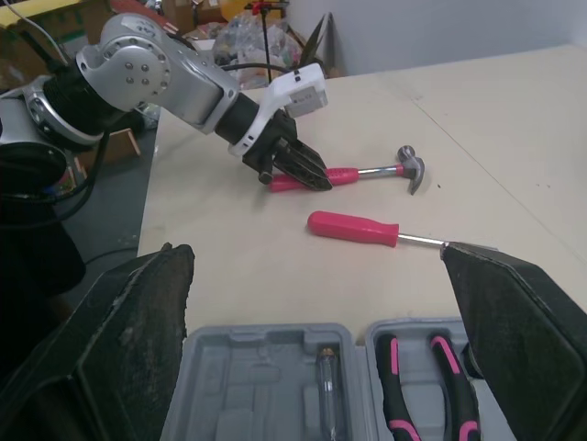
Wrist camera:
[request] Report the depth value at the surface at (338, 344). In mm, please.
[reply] 246 millimeters
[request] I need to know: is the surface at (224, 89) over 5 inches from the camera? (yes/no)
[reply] yes
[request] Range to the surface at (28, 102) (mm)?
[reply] 304 millimeters
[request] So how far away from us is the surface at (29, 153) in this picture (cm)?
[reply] 30.5 centimeters
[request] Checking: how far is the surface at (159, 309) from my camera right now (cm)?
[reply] 7.5 centimeters
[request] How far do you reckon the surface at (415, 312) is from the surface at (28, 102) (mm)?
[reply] 369 millimeters
